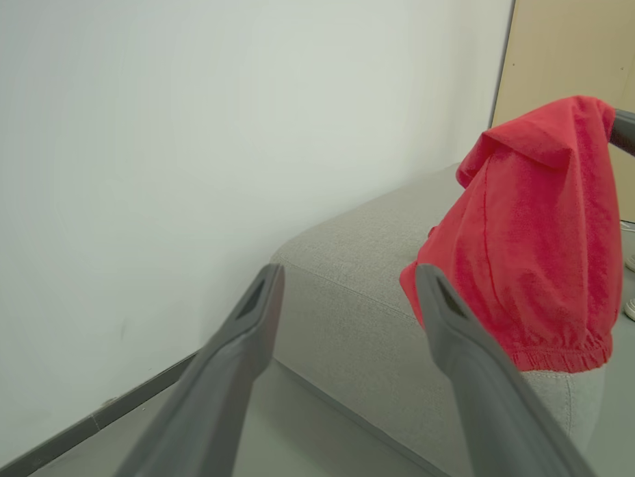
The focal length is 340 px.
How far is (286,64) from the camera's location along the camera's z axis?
0.796m

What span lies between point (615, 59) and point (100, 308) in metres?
2.274

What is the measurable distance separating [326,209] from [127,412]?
72.6cm

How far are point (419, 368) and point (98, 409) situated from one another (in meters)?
0.682

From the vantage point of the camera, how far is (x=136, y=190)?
26.00 inches

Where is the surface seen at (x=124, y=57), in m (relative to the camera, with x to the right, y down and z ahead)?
(-0.317, -0.299, 0.584)

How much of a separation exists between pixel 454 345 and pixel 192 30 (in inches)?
29.17

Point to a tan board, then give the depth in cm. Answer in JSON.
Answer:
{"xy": [569, 51], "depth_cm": 153.9}

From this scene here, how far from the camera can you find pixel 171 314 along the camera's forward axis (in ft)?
2.580

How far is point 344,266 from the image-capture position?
1.909 feet

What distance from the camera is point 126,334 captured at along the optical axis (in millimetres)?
724

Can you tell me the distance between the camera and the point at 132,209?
0.665 meters

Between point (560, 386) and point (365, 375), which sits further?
point (365, 375)

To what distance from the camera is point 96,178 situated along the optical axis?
608mm

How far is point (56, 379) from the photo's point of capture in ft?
2.117

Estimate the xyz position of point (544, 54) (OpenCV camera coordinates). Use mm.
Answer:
(1173, -962, 1594)

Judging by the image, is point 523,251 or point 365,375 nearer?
point 523,251

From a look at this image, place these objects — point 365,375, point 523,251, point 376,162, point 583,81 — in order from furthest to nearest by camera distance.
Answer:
point 583,81 → point 376,162 → point 365,375 → point 523,251
